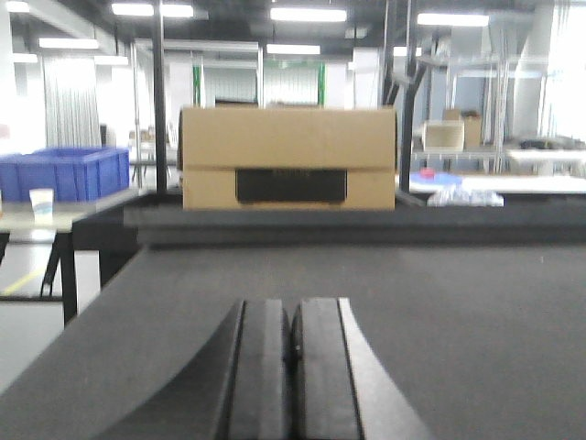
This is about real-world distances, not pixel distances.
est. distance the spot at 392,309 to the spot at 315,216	34.0 cm
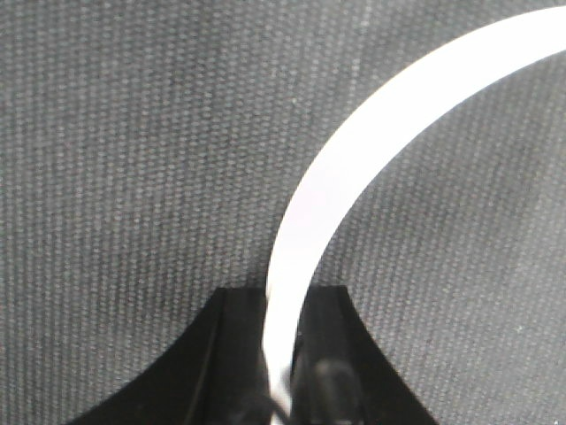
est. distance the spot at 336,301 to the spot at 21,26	9.4 cm
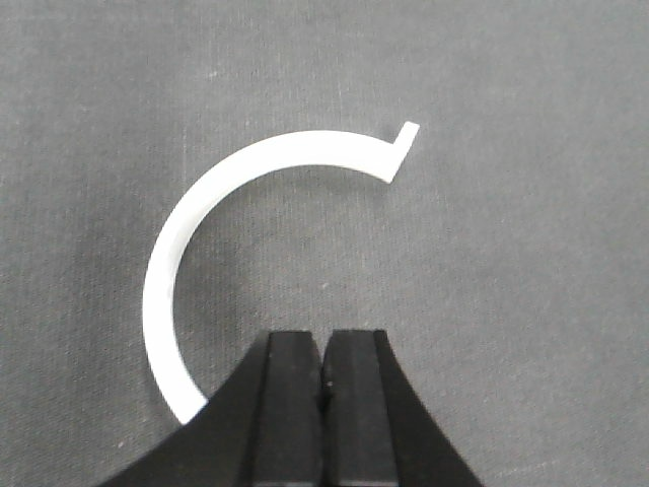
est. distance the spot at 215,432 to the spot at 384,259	19.9 cm
